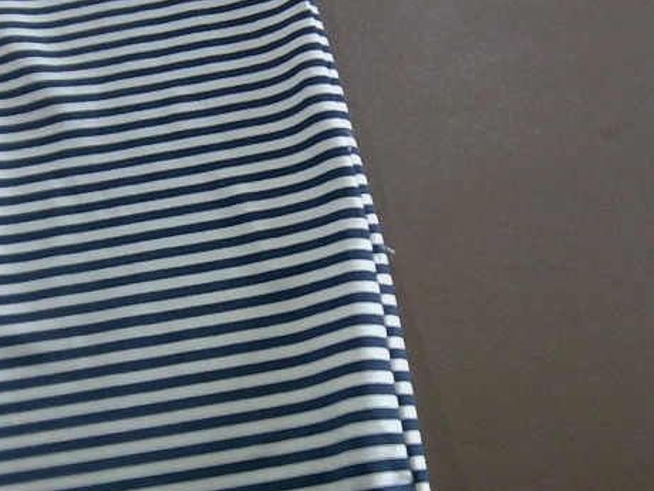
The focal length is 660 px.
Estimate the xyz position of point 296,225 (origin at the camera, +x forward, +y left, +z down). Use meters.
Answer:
(0.193, 0.009, -0.006)

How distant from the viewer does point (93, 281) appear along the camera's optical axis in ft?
0.645

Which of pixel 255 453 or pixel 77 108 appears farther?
pixel 77 108

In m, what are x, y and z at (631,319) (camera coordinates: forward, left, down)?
(0.175, -0.084, 0.020)

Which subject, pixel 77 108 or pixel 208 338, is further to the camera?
pixel 77 108

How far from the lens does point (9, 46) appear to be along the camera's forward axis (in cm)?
22.8

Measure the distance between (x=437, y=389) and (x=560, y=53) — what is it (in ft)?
0.374

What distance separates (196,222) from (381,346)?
6.8 centimetres

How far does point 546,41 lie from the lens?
0.687 ft

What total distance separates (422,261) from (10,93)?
5.69 inches

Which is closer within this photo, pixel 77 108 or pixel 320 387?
pixel 320 387

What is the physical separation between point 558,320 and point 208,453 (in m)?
0.102

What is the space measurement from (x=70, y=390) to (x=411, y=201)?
0.363ft

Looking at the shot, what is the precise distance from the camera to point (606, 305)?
178mm

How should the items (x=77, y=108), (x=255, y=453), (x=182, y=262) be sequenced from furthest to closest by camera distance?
(x=77, y=108), (x=182, y=262), (x=255, y=453)

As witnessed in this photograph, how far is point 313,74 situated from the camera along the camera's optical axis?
0.675 ft

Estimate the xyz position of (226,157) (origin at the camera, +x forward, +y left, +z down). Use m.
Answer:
(0.205, 0.030, -0.027)

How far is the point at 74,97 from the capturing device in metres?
0.219

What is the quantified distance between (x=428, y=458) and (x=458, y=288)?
0.048 meters

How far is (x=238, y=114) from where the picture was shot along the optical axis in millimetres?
211

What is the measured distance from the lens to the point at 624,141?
19.4 cm

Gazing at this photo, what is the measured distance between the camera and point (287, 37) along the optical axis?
215mm

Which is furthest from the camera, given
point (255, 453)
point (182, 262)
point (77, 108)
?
point (77, 108)
